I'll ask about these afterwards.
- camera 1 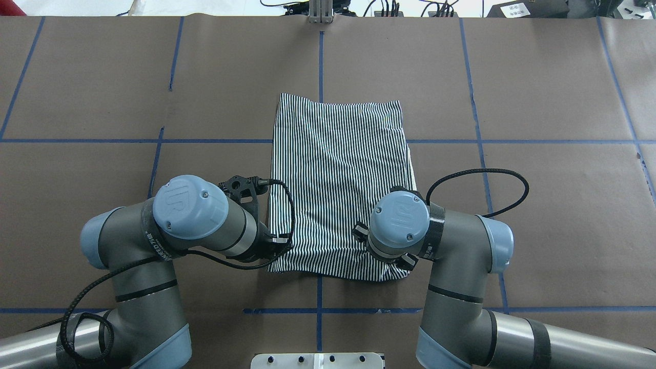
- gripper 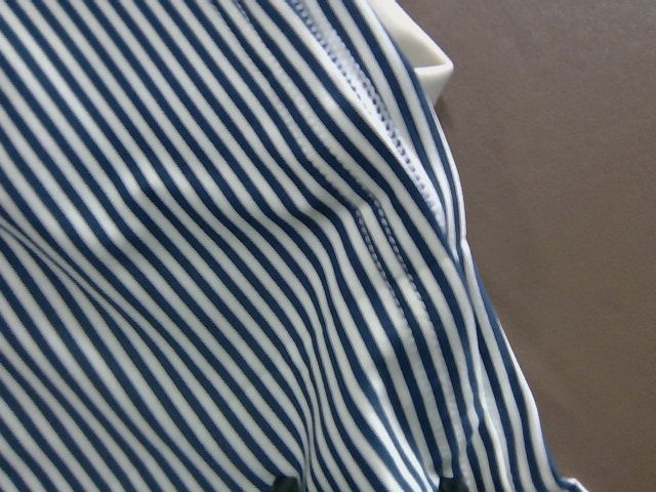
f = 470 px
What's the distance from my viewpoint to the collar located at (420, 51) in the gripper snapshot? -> The scene depth at the collar located at (420, 51) in the gripper snapshot is 0.149m.
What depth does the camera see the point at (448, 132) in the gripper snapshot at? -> The camera sees the point at (448, 132) in the gripper snapshot at a depth of 0.155m.
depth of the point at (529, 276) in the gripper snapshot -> The scene depth at the point at (529, 276) in the gripper snapshot is 0.154m.
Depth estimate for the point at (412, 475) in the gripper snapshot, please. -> The point at (412, 475) in the gripper snapshot is at a depth of 0.133m.
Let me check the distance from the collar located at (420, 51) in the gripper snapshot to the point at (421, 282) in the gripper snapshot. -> The distance of the collar located at (420, 51) in the gripper snapshot from the point at (421, 282) in the gripper snapshot is about 0.073m.
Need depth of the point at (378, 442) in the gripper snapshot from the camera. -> The point at (378, 442) in the gripper snapshot lies at roughly 0.133m from the camera.
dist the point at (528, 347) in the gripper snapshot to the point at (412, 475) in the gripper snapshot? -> As the crow flies, the point at (528, 347) in the gripper snapshot to the point at (412, 475) in the gripper snapshot is 0.055m.
